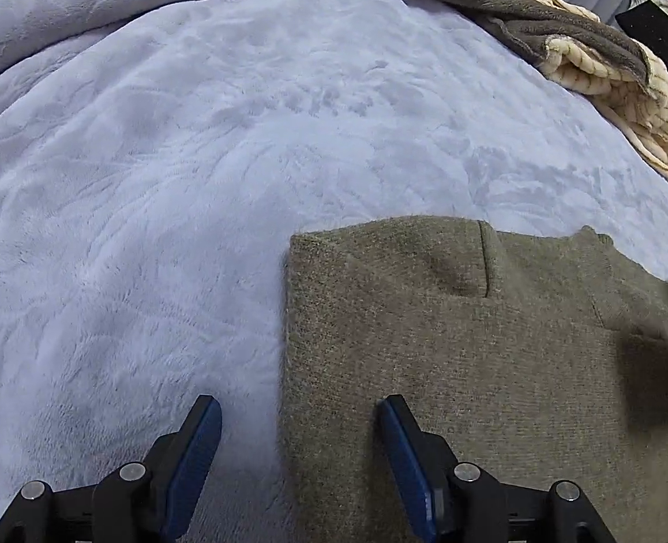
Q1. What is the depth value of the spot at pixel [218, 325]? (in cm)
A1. ~10.7 cm

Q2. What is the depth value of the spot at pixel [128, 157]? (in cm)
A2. ~12.4 cm

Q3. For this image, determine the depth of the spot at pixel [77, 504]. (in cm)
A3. ~5.3 cm

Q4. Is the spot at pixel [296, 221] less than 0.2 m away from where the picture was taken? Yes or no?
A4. yes

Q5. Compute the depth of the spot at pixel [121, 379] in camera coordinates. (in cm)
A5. ~9.1 cm

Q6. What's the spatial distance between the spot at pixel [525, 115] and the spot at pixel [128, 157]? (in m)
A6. ~0.264 m

